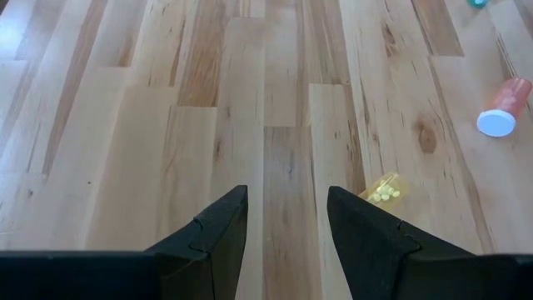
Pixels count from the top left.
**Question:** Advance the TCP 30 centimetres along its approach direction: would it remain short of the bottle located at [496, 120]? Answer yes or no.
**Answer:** No

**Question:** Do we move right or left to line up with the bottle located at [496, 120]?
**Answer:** right

